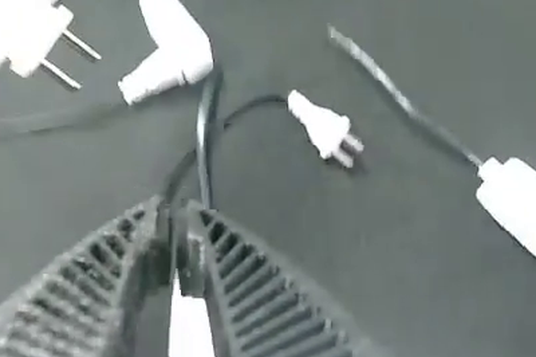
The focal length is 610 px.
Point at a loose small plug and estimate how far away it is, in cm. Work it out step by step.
Pixel: (324, 125)
Opposite edges: (309, 99), (353, 165)
Apparent size = sqrt((353 - 309)^2 + (165 - 99)^2) = 79 px
Actual size: about 4.8 cm
Depth = focal length * actual size / apparent size = 610 * 4.8 / 79 = 37.1 cm
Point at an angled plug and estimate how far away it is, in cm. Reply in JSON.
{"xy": [169, 44], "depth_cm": 36.9}
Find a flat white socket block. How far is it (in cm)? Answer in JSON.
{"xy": [524, 207], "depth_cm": 34.6}
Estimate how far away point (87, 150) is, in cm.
37.4
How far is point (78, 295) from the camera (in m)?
0.101
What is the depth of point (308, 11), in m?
0.405
